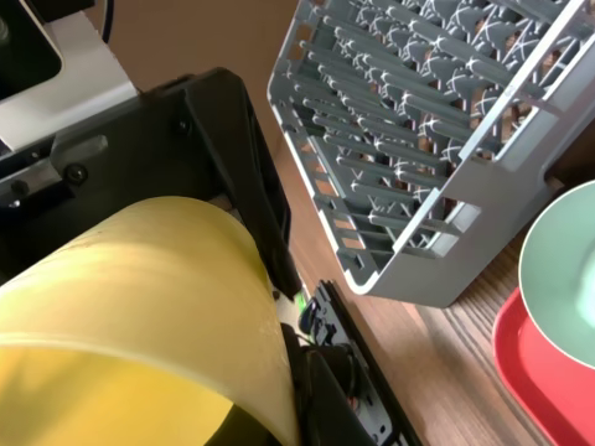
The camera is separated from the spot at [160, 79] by 0.72 m.
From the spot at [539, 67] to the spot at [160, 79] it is 0.63 m.
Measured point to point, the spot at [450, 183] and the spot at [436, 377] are 0.21 m apart.
